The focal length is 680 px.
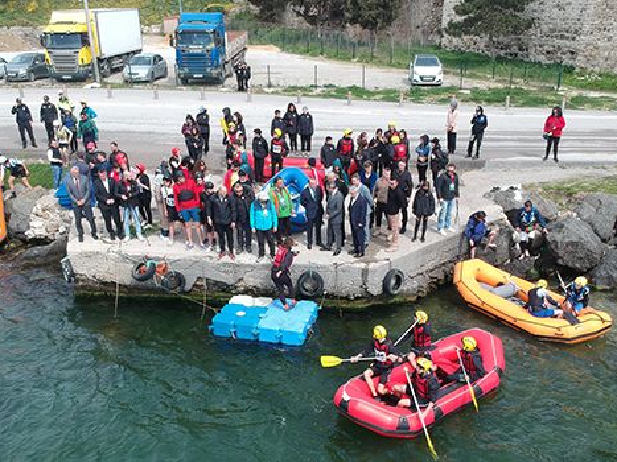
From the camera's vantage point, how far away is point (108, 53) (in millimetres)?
37354

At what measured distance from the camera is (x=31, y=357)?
13920mm

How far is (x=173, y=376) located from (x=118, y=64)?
30.0m

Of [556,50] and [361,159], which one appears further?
[556,50]

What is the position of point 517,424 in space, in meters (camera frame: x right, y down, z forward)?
(3.62, 3.36, 11.83)

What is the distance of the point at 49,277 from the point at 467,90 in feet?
79.2

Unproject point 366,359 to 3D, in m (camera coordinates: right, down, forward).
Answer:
(1.06, 2.35, 12.45)

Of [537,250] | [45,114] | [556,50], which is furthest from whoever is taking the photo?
[556,50]

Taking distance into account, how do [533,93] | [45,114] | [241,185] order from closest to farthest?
[241,185], [45,114], [533,93]

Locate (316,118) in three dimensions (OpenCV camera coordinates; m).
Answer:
(0.33, -4.63, 27.97)

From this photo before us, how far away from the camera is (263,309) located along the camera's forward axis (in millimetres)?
14493

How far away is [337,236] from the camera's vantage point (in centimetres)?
1516

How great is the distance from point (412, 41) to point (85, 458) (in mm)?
47212

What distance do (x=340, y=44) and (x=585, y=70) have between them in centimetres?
1709

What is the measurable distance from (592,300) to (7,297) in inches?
543

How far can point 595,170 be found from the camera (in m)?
20.6

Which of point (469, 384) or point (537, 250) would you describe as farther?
point (537, 250)

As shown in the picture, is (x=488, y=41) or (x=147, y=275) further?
(x=488, y=41)

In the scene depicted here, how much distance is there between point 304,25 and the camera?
58125 mm

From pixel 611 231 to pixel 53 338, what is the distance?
13.7 meters

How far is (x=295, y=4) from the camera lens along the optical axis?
5350 cm

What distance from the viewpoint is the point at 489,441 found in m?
11.4

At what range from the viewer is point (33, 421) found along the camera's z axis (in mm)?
12005
